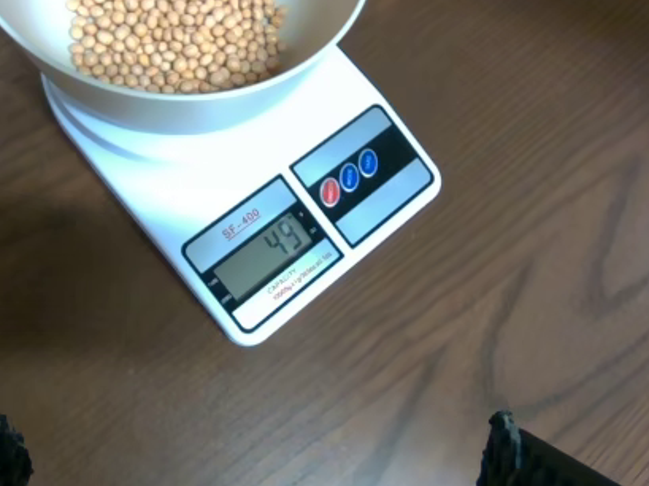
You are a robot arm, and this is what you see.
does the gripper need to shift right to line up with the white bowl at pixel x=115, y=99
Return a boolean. False
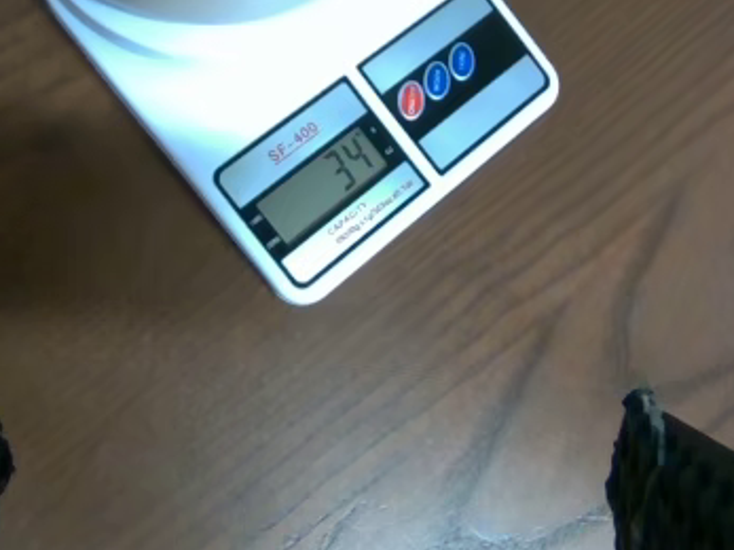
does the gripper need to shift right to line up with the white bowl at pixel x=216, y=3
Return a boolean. False
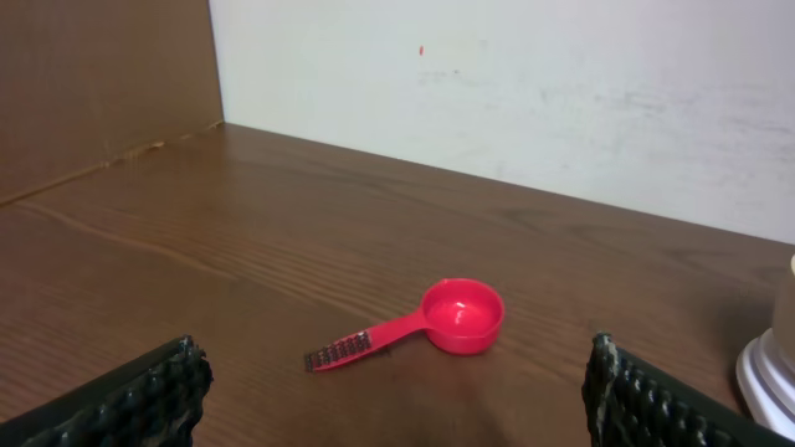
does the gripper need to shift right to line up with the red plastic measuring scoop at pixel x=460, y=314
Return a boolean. True
